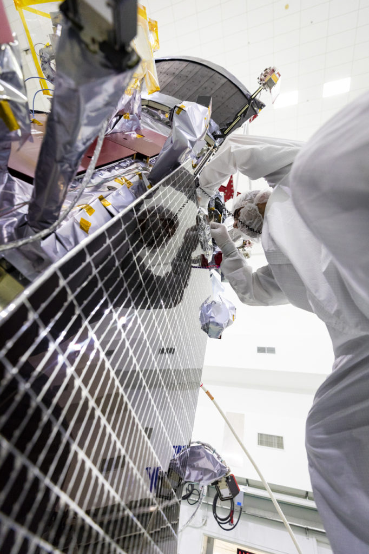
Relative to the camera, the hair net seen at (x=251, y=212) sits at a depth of 1.46 metres.
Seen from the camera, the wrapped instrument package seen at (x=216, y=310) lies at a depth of 1.58 metres.
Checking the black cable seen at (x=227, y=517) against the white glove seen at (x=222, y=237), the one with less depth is the white glove.
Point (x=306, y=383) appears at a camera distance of 3.27 metres.
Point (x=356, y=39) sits 2.95 metres from the camera.
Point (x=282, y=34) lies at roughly 3.01 metres from the camera.
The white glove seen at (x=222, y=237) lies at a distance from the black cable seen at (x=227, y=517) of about 2.28 metres.
